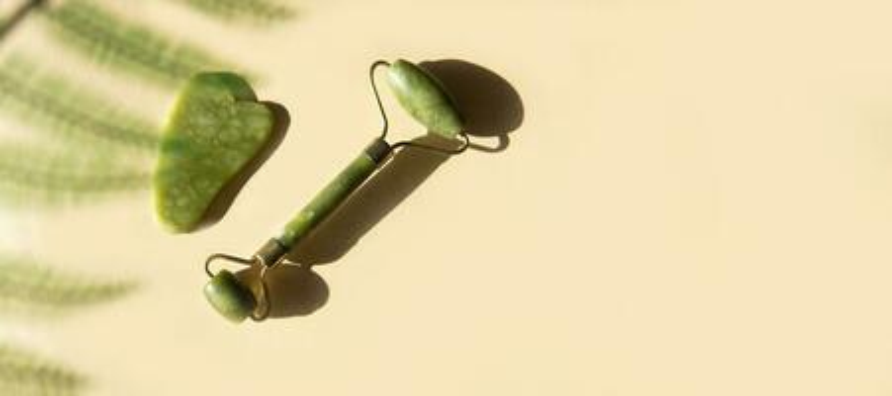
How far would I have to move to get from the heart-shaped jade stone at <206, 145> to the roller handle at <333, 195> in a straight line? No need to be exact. 0.06 m
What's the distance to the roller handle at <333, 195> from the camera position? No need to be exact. 0.69 m
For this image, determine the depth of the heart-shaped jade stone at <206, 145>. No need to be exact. 0.71 m
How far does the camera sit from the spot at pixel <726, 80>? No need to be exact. 0.71 m
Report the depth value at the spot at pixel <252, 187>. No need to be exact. 0.72 m
